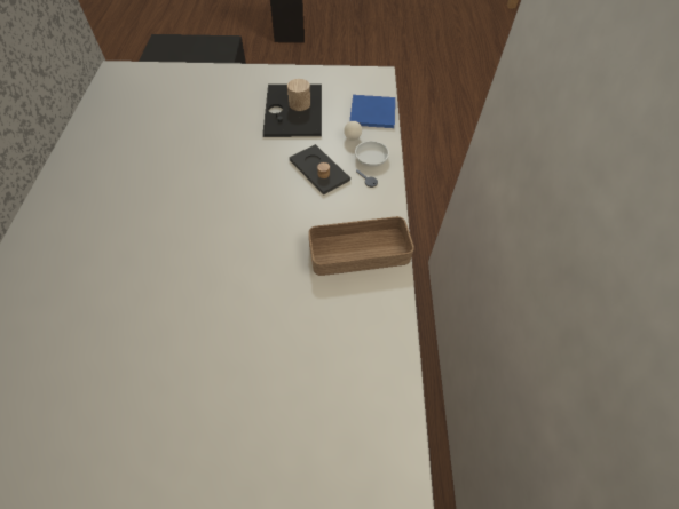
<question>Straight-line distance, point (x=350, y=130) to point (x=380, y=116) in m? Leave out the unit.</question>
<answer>0.109</answer>
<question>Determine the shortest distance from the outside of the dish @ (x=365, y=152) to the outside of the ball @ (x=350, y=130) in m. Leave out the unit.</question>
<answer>0.019</answer>
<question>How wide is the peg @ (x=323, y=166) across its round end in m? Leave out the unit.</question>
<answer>0.024</answer>
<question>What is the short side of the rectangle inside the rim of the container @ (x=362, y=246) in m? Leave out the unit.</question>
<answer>0.079</answer>
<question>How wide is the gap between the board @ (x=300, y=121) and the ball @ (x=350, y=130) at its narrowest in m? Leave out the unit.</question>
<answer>0.049</answer>
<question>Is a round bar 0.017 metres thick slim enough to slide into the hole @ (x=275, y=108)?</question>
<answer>yes</answer>
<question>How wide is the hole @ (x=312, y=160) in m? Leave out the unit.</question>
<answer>0.034</answer>
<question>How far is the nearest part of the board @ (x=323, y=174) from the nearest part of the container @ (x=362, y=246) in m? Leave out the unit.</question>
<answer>0.104</answer>
